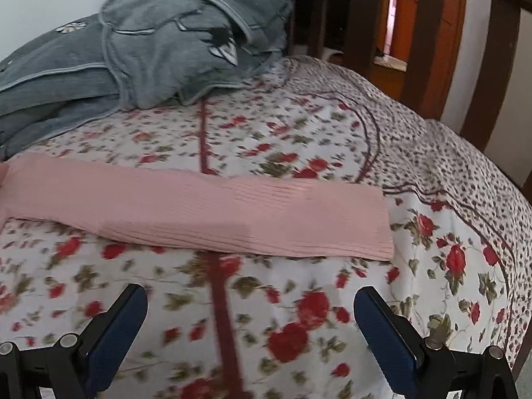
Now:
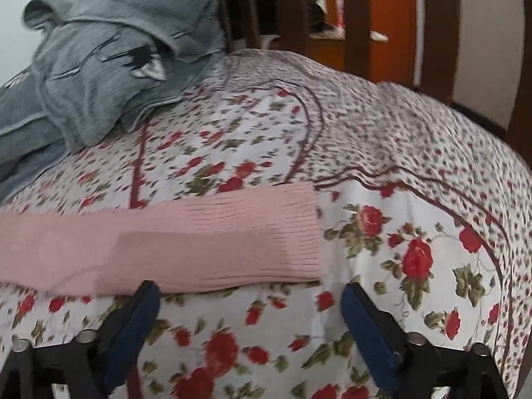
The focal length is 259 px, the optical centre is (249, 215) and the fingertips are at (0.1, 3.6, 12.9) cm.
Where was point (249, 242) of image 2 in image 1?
[333, 223]
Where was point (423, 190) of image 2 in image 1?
[461, 212]
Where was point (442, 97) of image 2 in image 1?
[478, 146]
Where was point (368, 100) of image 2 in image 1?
[418, 132]
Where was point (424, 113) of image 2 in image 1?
[465, 154]
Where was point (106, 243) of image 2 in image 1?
[184, 200]
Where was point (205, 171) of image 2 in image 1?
[277, 157]
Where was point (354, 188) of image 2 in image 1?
[414, 199]
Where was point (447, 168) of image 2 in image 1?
[478, 201]
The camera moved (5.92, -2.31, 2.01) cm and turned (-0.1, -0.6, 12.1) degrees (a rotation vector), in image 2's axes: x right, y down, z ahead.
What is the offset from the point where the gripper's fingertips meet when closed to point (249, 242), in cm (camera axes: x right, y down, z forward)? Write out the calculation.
Same point in image 1: (333, 223)
Lens distortion: small
Corrected for the turn = (333, 223) rotated by (0.1, 0.6, -12.1) degrees = (336, 204)
Shift in x = 336 - 249 = 87 px
Pixels from centre = 336 - 249 = 87 px
Depth = (focal length × move right - pixels from centre × move ahead) / shift = (259 × 5.92 - 87 × 2.01) / 87 = (1533.28 - 174.87) / 87 = 1358.41 / 87 = 15.6 cm
Right of the camera = (x - centre x) × depth / focal length = (249 - 249) × 15.6 / 259 = 0.0 cm
Down from the camera = (y - centre y) × depth / focal length = (242 - 215) × 15.6 / 259 = 1.6 cm
Offset = (right, down, depth) - fingertips = (0.0, 1.6, 15.6) - (0.1, 3.6, 12.9) = (-0.1, -2.0, 2.7) cm
Between the fingers? no
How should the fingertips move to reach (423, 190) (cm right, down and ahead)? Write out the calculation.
Same point in image 1: (461, 212)
Lens distortion: too large to triangulate
Estimated depth ≈ 13.5 cm
Right of the camera ≈ 10.9 cm
Down from the camera ≈ -1.6 cm
Offset = (right, down, depth) - fingertips = (10.9, -1.6, 13.5) - (0.1, 3.6, 12.9) = (10.8, -5.2, 0.6) cm
Between the fingers? no
